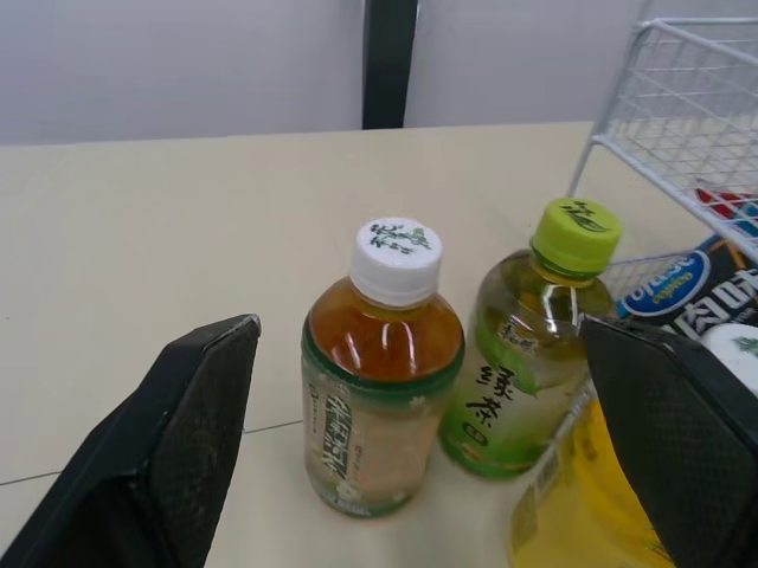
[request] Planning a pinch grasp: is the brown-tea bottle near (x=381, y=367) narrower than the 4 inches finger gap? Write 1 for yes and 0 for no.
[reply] 1
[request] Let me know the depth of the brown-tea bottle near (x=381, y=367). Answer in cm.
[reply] 16.4
